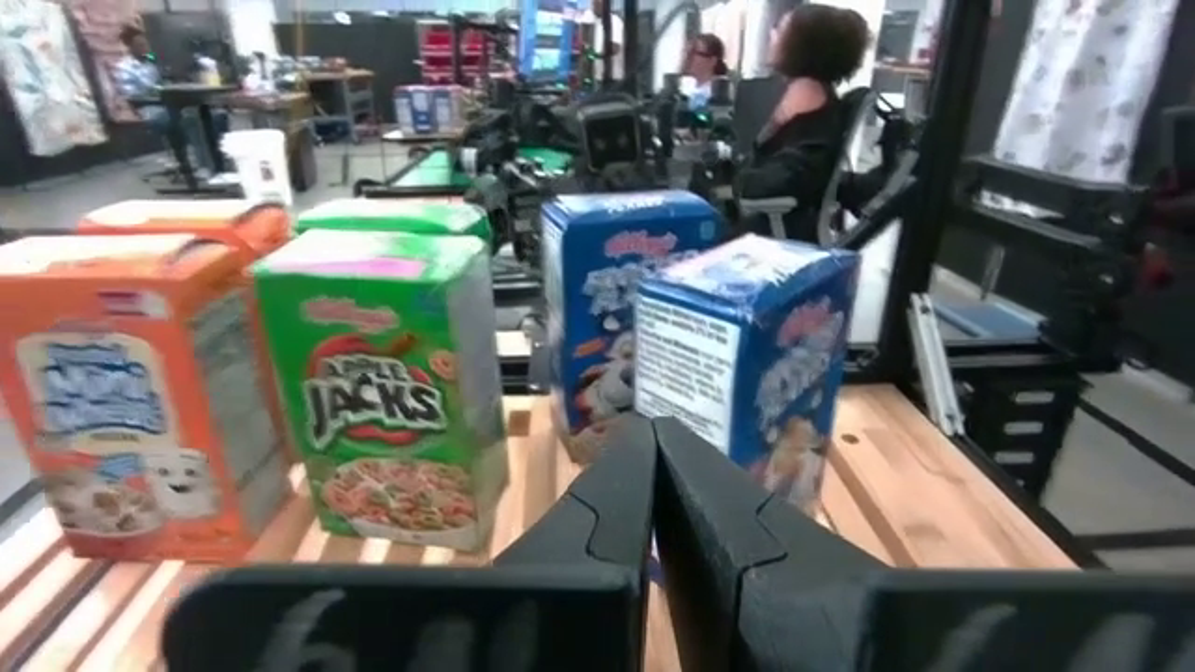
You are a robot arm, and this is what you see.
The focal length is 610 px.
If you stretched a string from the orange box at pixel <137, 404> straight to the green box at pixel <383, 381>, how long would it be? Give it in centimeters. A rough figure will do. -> About 9 cm apart.
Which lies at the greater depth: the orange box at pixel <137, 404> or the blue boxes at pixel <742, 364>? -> The orange box is the more distant one.
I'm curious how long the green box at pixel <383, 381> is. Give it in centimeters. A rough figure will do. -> 13 cm, roughly.
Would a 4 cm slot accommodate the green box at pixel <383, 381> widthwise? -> no
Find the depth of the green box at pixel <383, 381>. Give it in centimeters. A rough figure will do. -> The depth is 21 cm.
